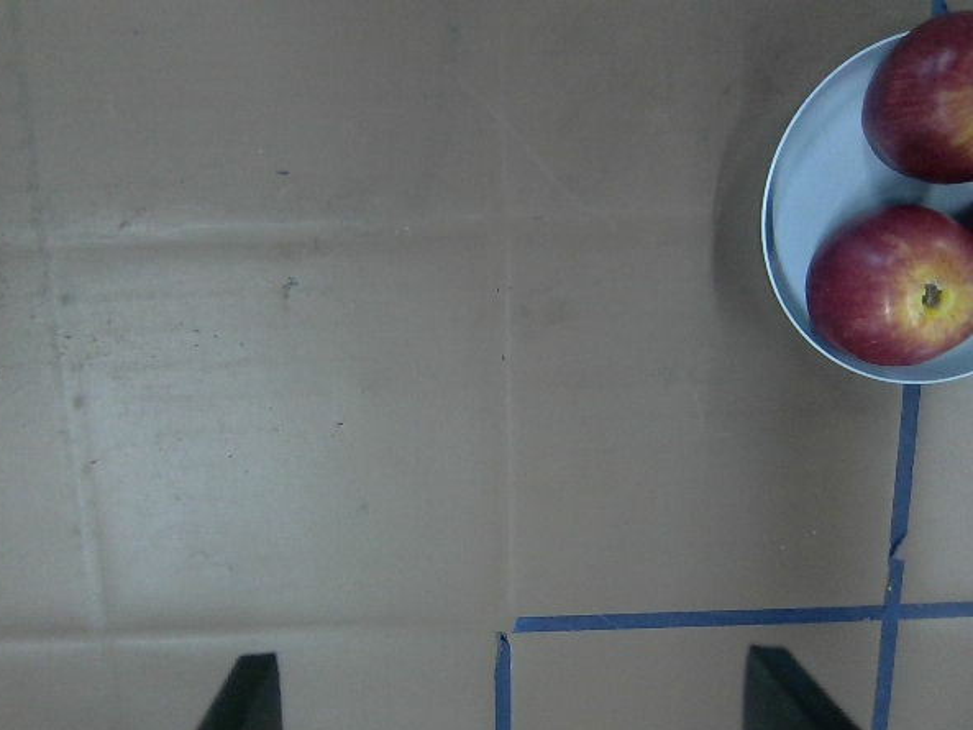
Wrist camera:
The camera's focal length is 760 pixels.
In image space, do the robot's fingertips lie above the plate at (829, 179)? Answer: No.
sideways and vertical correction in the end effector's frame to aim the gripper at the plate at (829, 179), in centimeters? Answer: Right 18.9 cm / up 15.0 cm.
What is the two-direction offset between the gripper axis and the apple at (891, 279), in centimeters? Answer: Right 19.4 cm / up 9.4 cm.
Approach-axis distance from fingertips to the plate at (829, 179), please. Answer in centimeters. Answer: Around 25.8 cm.
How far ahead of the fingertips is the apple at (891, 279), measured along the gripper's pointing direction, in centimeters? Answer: Around 20.4 cm.
